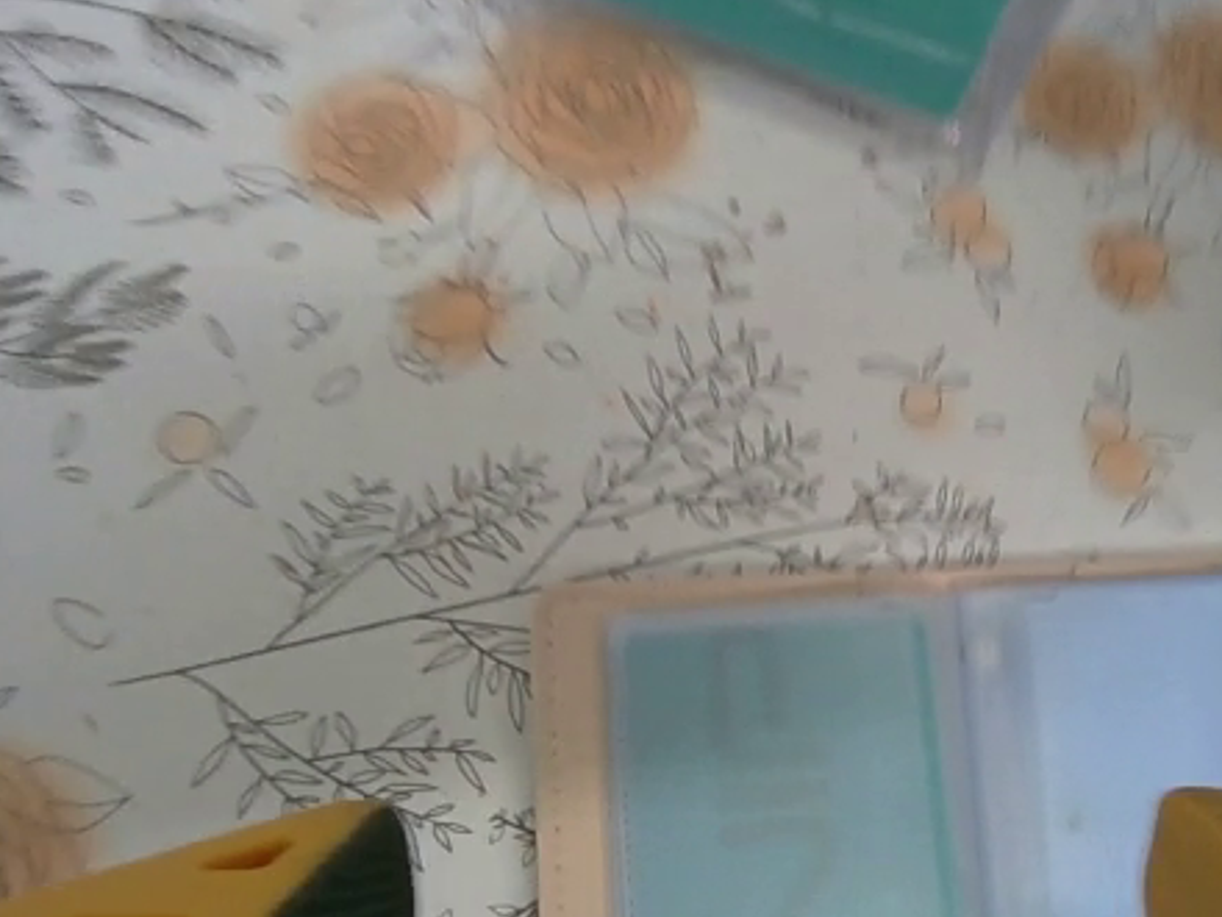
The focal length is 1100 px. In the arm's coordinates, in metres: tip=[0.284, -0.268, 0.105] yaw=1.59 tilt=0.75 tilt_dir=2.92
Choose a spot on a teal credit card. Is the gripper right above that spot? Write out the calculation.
Teal credit card: at (792, 907)
Where the gripper would land: (656, 809)
Error right in the picture ≈ 0.024 m
Error up in the picture ≈ -0.016 m
Picture right, in the arm's axes = (cos(yaw), sin(yaw)) = (cos(1.59), sin(1.59)) = (-0.019, 1.000)
Picture up, in the arm's axes = (-sin(yaw), cos(yaw)) = (-1.000, -0.019)
Move = error right * picture right + error up * picture up = 0.024 * (-0.019, 1.000) + (-0.016) * (-1.000, -0.019) = (0.016, 0.024) m
Goal = tip + move = (0.284, -0.268) + (0.016, 0.024) = (0.300, -0.244) m
Distance to move = sqrt(0.016^2 + 0.024^2) = 0.029 m
Lined up (within 0.02 m)? 0.029 >= 0.02, so no
